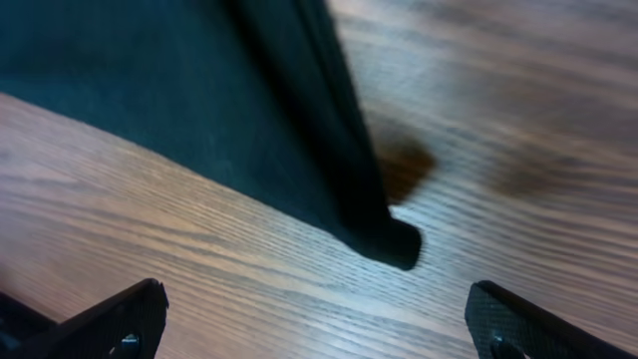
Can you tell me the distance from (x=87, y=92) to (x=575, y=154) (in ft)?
0.715

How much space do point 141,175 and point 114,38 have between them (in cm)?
7.3

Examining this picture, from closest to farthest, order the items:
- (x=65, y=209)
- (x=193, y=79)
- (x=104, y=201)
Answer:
1. (x=193, y=79)
2. (x=104, y=201)
3. (x=65, y=209)

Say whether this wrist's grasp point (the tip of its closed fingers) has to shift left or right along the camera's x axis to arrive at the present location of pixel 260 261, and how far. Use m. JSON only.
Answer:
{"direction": "left", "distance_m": 0.030}

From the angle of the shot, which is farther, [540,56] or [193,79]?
[193,79]

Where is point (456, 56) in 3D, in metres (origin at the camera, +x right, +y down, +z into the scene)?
(0.045, -0.039, 0.102)

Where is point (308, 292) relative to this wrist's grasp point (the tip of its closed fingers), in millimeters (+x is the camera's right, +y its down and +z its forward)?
(-4, 26, 78)

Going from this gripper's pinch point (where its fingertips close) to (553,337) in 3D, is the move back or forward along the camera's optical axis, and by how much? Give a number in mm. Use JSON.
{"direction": "back", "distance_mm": 33}

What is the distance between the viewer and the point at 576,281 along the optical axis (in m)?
0.117

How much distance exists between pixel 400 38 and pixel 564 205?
7.9cm

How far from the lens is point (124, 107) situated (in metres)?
0.165

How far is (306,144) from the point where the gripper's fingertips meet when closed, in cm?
6.3

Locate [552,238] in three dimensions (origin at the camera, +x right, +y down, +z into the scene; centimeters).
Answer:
(8.4, 2.2, 11.4)

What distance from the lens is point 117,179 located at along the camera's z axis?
19.5cm

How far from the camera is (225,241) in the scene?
0.592ft

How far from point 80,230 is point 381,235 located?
0.225 metres

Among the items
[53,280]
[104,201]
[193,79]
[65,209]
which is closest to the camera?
[193,79]

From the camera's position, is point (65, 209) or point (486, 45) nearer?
point (486, 45)

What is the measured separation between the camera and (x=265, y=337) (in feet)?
0.671

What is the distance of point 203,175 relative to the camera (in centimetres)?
16.5

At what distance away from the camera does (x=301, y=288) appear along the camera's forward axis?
17.3cm

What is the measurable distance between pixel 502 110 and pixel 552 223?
4.5 centimetres

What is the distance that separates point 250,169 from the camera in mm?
152

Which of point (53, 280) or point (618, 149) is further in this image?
point (53, 280)

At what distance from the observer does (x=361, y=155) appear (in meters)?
0.128

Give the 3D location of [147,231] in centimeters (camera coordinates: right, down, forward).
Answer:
(-10.8, 3.4, 20.6)

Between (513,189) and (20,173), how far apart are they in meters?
0.313
